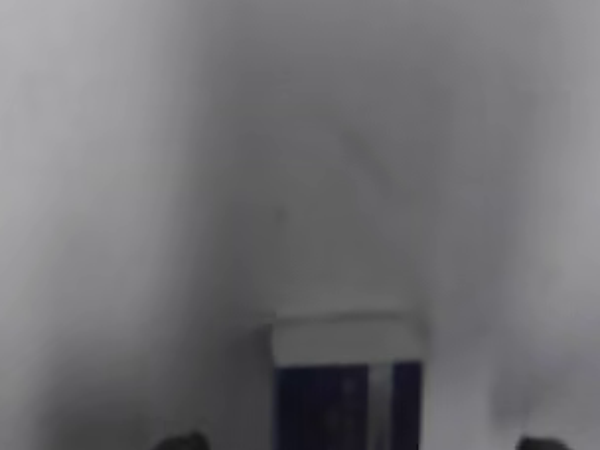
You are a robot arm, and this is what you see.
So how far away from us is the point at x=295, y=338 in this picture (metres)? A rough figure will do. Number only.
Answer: 0.13
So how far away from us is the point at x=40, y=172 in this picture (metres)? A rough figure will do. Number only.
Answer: 0.12
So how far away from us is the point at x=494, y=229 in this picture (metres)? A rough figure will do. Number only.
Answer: 0.13
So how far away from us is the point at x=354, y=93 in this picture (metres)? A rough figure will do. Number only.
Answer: 0.12
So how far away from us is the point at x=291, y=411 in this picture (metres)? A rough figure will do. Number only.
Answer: 0.12
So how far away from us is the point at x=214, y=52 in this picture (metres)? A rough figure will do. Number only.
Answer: 0.11
